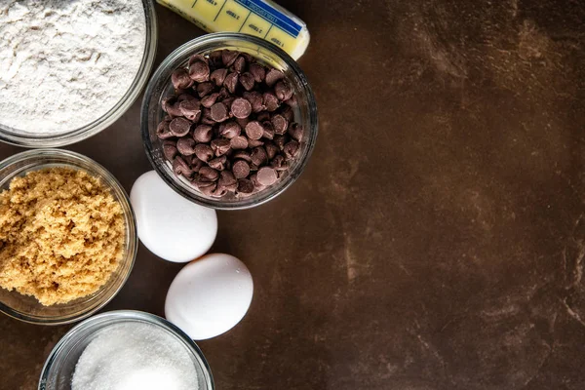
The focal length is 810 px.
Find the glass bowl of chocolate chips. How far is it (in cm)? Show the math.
Location: (229, 121)
Endpoints: (184, 45), (274, 197)
Size in pixels = sqrt((274 - 184)**2 + (197 - 45)**2) = 177 px
Actual size ~ 10.0 cm
Distance from the camera = focal length * actual size / size in pixels = 810 * 10.0 / 177 = 45.8 cm
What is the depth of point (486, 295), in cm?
54.0
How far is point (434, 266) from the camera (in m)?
0.536
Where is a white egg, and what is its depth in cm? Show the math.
Location: (171, 220)
Endpoints: (133, 185), (205, 252)
Size in pixels = sqrt((205 - 133)**2 + (252 - 185)**2) = 98 px
Actual size ~ 5.8 cm
Distance from the camera = focal length * actual size / size in pixels = 810 * 5.8 / 98 = 47.9 cm
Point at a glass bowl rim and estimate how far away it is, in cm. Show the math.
Location: (185, 54)
Endpoints: (191, 40), (269, 200)
Size in pixels = sqrt((269 - 191)**2 + (200 - 40)**2) = 178 px
Actual size ~ 10.3 cm
Distance from the camera = focal length * actual size / size in pixels = 810 * 10.3 / 178 = 46.9 cm
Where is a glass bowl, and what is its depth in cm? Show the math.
Location: (166, 89)
Endpoints: (142, 134), (314, 97)
Size in pixels = sqrt((314 - 142)**2 + (134 - 97)**2) = 176 px
Actual size ~ 10.2 cm
Distance from the camera = focal length * actual size / size in pixels = 810 * 10.2 / 176 = 46.9 cm
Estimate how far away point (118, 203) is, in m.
0.477
